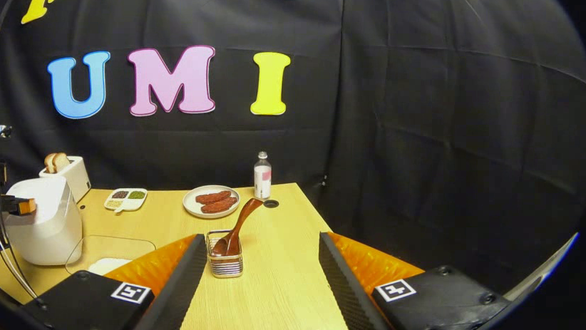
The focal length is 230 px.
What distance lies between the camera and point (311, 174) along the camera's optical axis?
3.774 feet

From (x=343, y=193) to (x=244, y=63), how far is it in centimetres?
81.5

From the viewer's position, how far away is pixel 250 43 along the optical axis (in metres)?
0.80

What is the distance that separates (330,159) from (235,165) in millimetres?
474

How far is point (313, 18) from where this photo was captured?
0.85 m

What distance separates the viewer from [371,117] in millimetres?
915

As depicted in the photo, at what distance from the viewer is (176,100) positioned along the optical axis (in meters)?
0.78

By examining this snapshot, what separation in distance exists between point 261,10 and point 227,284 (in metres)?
1.10

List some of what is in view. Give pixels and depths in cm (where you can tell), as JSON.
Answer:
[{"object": "wooden table", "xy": [268, 294], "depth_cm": 42.5}, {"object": "small bottle", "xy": [262, 174], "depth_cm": 76.1}, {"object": "rice cooker", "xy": [43, 223]}, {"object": "chopstick holder", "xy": [224, 263], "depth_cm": 43.4}, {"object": "wooden spoon", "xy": [241, 217], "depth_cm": 49.3}]

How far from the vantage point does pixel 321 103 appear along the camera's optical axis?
102.0cm

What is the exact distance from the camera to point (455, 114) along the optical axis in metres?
0.61

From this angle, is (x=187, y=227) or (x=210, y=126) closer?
(x=187, y=227)

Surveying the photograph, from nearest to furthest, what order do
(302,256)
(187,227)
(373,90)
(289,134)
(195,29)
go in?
(302,256)
(187,227)
(195,29)
(373,90)
(289,134)

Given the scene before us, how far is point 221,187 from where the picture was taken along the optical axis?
0.83m

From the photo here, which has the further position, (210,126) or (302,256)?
(210,126)

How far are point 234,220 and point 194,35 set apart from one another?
0.81 metres

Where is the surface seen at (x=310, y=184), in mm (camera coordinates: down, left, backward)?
(114, -91, -1172)

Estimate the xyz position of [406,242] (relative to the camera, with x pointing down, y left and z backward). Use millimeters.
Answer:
(376, -477, -815)
